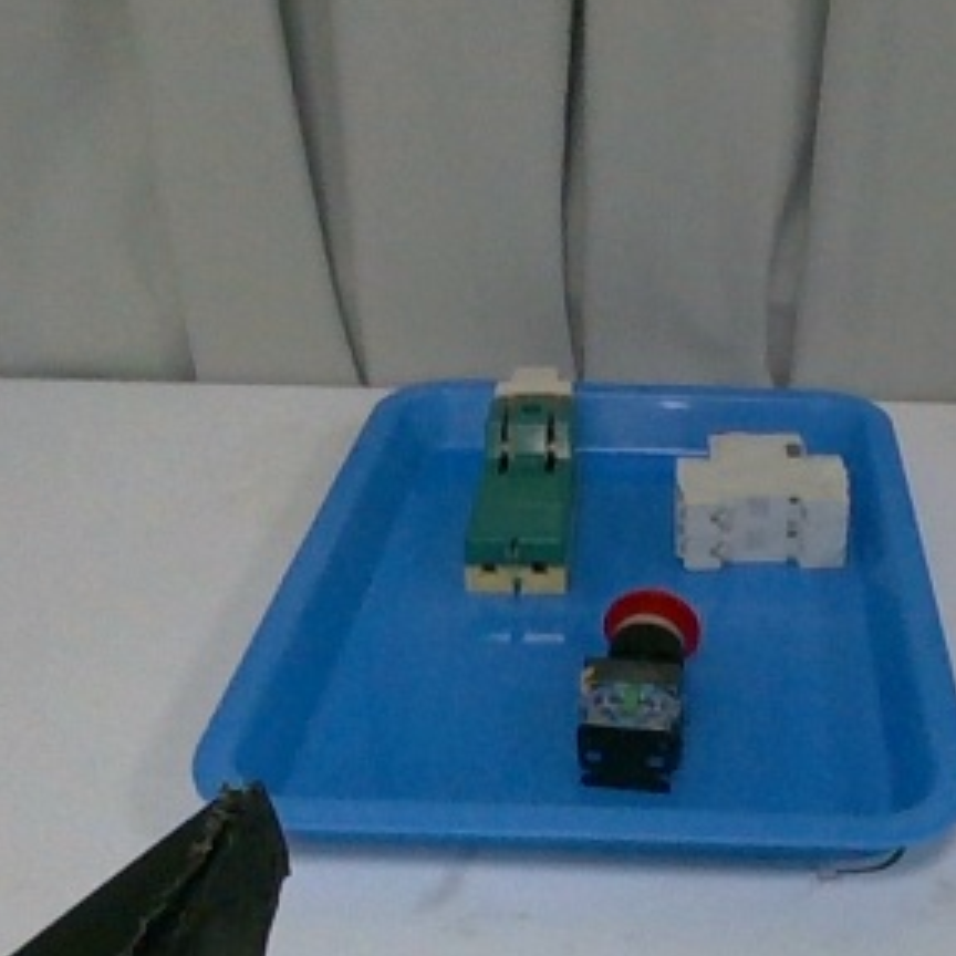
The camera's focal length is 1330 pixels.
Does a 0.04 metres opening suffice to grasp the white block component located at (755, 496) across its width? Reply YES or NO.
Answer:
NO
